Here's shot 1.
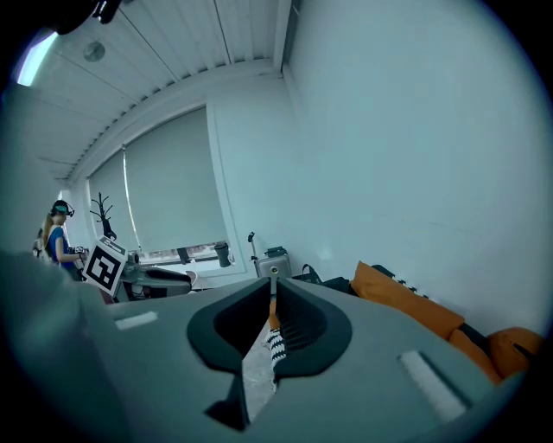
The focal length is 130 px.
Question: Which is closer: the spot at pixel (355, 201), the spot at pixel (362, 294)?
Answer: spot at pixel (362, 294)

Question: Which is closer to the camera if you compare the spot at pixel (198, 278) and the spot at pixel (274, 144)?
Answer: spot at pixel (274, 144)

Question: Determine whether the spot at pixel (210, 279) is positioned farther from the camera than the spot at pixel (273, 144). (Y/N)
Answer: Y

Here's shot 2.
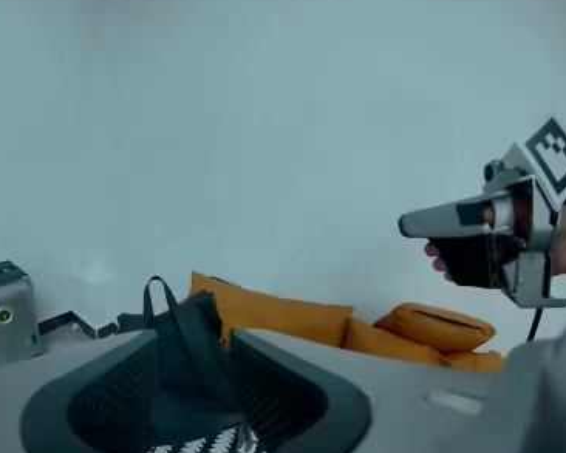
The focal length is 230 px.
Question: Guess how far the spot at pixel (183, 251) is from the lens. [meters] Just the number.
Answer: 1.0

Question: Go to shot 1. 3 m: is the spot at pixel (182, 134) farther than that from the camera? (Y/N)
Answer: N

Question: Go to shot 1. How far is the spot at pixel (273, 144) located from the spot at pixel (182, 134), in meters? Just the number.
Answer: 1.3

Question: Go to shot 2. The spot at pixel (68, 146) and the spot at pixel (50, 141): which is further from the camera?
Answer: spot at pixel (68, 146)

